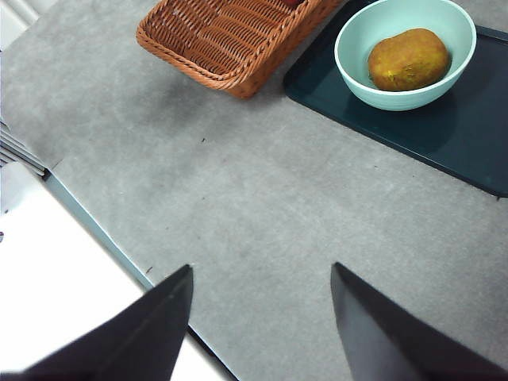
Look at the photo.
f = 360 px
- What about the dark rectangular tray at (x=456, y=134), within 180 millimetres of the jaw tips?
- No.
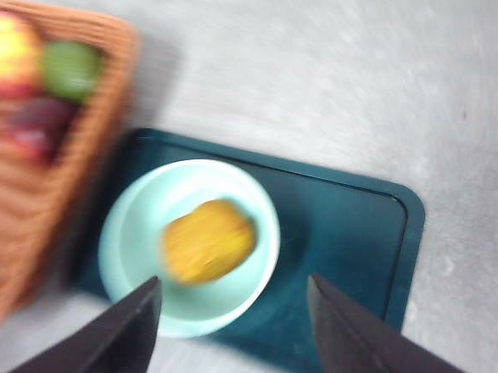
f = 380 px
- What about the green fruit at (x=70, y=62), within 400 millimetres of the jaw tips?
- Yes.
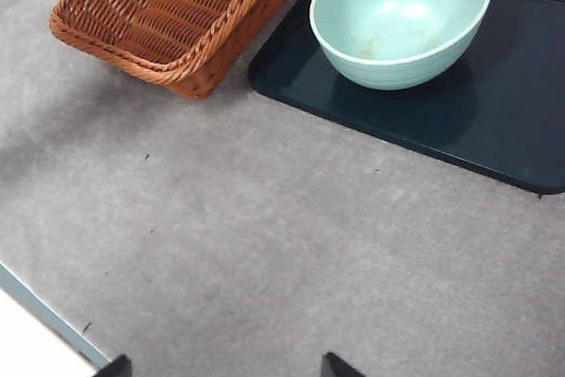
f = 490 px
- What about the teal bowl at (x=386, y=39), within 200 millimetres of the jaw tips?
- No.
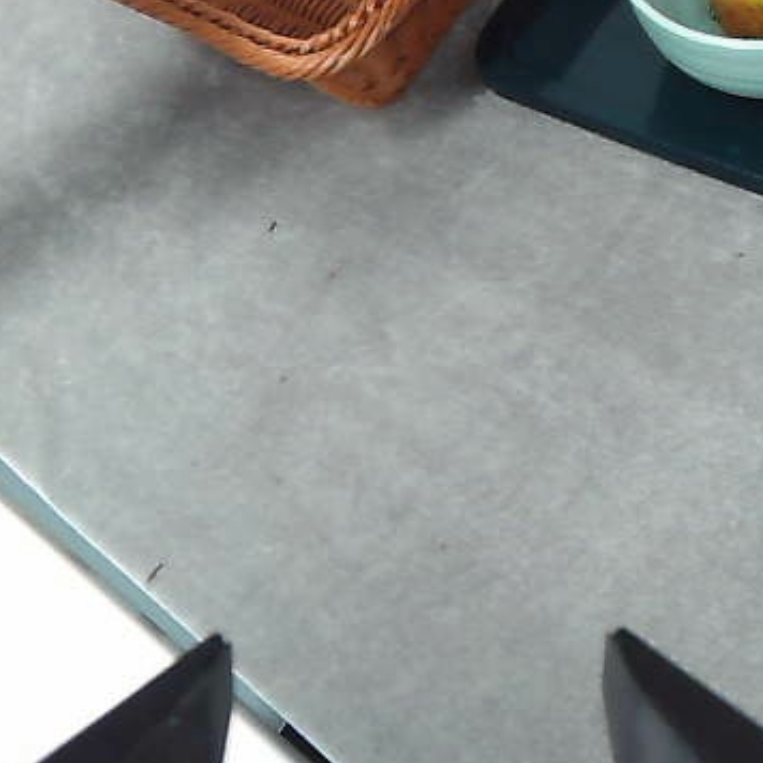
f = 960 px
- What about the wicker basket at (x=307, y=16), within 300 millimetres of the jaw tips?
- No.
